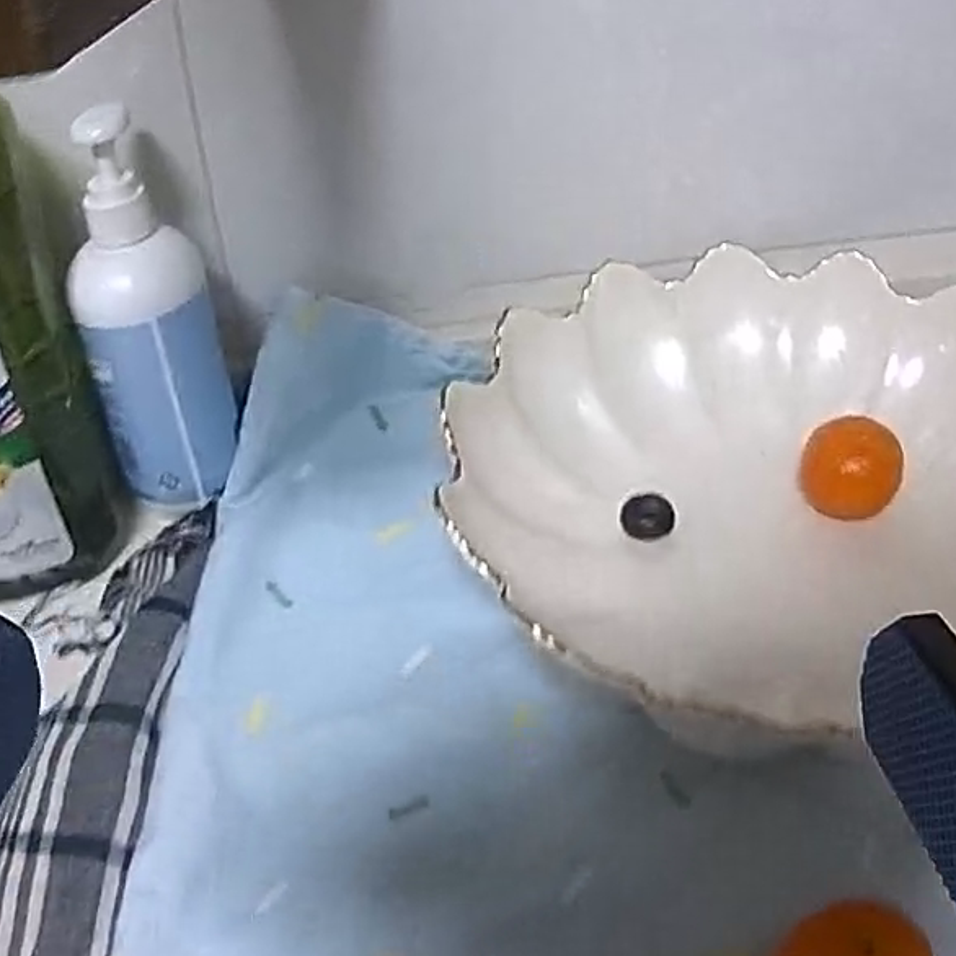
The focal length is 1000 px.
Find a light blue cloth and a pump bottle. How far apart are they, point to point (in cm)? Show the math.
Light blue cloth: at (398, 860), depth: about 29.1 cm
Pump bottle: at (154, 336), depth: about 39.3 cm
Offset across the image: about 19.7 cm
Depth offset = 39.3 - 29.1 = 10.2 cm
Straight-line distance = sqrt(offset across the image^2 + depth offset^2) = sqrt(19.7^2 + 10.2^2) = 22.2 cm
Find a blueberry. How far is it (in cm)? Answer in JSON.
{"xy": [646, 517], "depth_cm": 40.2}
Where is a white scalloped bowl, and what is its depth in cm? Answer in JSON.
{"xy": [790, 501], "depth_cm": 41.5}
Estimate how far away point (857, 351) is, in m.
0.456
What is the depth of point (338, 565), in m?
0.415
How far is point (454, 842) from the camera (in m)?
0.295
